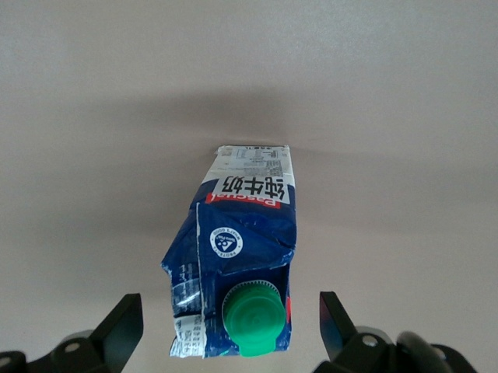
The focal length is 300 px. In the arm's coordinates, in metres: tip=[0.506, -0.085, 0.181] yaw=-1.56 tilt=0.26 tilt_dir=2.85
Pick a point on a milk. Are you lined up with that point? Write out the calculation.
Milk: pixel (237, 256)
Going straight down, the gripper lands at: (230, 297)
Error right in the picture: about 0.004 m
Error up in the picture: about 0.027 m
Picture right, in the arm's axes = (cos(yaw), sin(yaw)) = (cos(-1.56), sin(-1.56)) = (0.011, -1.000)
Picture up, in the arm's axes = (-sin(yaw), cos(yaw)) = (1.000, 0.011)
Move = error right * picture right + error up * picture up = 0.004 * (0.011, -1.000) + 0.027 * (1.000, 0.011) = (0.027, -0.004) m
New position = tip + move = (0.506, -0.085) + (0.027, -0.004) = (0.533, -0.089) m
Distance to move = sqrt(0.027^2 + (-0.004)^2) = 0.027 m
Lined up (within 0.02 m)? 0.027 >= 0.02, so no
